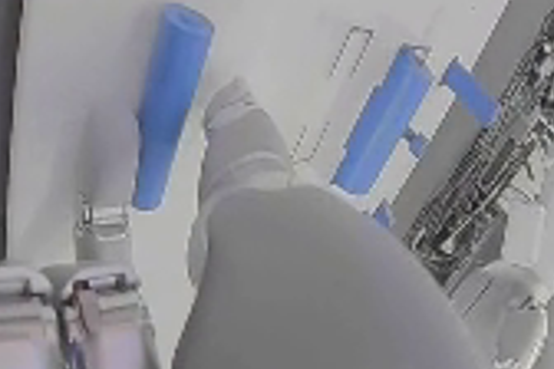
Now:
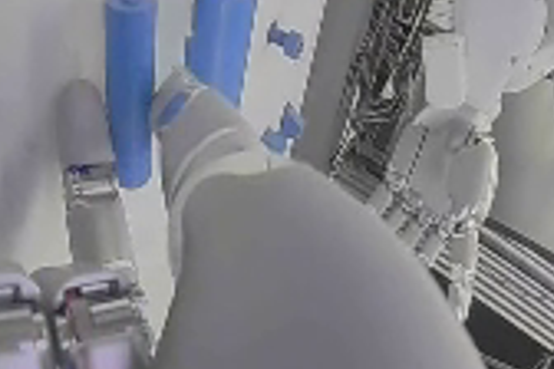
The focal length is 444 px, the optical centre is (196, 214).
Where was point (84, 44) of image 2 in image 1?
[315, 43]
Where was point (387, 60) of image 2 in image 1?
[456, 217]
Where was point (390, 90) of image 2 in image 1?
[450, 247]
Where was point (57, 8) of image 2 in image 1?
[315, 5]
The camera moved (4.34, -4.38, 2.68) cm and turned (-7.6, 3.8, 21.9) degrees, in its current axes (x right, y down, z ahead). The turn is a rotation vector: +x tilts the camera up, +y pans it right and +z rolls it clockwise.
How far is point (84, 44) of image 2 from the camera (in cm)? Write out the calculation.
Same point in image 1: (315, 43)
Lens distortion: too large to triangulate
Estimated depth ≈ 13.2 cm
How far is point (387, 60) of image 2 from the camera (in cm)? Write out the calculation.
Same point in image 1: (456, 217)
Lens distortion: too large to triangulate
Estimated depth ≈ 75.8 cm
